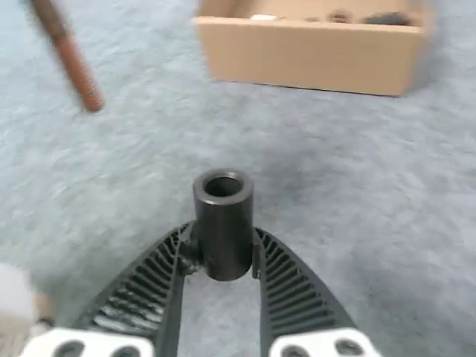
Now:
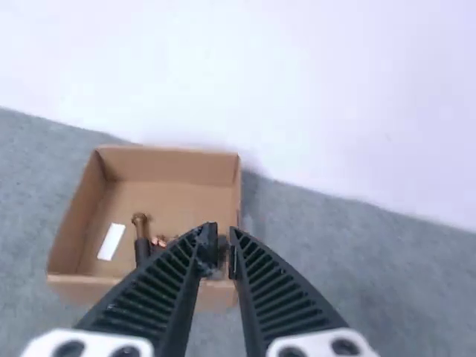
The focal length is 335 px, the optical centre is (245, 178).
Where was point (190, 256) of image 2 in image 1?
on the gripper
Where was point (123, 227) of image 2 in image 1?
[271, 16]
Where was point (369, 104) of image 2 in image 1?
out of view
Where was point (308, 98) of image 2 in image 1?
out of view
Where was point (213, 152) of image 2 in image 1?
out of view
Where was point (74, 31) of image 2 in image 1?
out of view
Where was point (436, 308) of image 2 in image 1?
out of view
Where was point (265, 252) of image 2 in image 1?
on the gripper
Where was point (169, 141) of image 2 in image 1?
out of view
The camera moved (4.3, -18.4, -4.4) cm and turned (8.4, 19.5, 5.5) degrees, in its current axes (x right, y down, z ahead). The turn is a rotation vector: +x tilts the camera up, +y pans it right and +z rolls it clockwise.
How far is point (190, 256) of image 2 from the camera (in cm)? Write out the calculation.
In image 1: it moves with the camera, so can't triangulate
Estimated depth ≈ 11.5 cm
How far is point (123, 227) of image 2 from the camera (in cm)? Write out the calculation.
In image 1: (271, 16)
Lens distortion: small
With the camera's turn undone = (271, 16) rotated by (-8.4, -19.5, -5.5) degrees = (143, 72)
Disparity in y = 72 - 227 = -155 px
Pixels from centre = 72 - 178 = -106 px
Depth = (focal length · move down - pixels from centre · move ahead) / disparity = (335 · (-18.4) - (-106) · (-4.4)) / (-155) = (-6164 - 466.4) / (-155) = -6630.4 / (-155) = 42.8 cm
